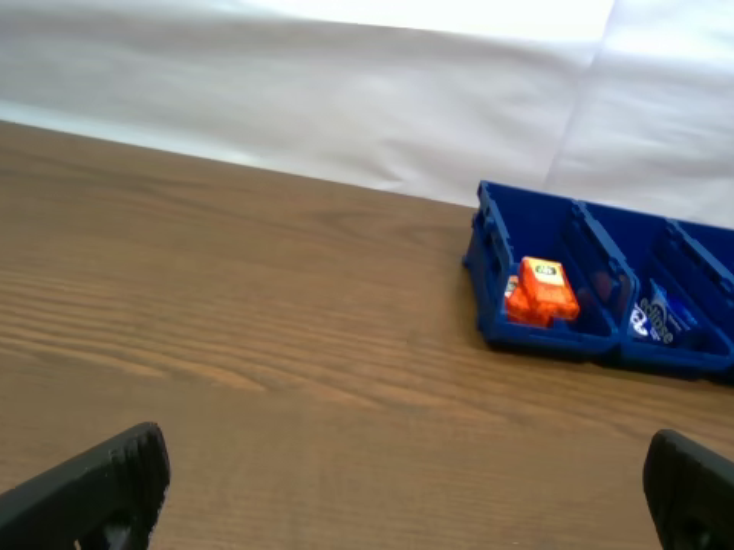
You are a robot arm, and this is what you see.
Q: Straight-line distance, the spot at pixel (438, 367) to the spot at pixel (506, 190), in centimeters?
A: Approx. 21.0 cm.
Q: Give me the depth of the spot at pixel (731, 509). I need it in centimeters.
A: Approx. 6.5 cm.
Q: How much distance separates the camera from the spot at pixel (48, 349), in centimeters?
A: Approx. 32.2 cm.
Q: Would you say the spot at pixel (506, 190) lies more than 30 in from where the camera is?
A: Nope.
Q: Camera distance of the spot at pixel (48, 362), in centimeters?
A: Approx. 31.2 cm.
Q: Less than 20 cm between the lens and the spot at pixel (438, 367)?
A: Nope.
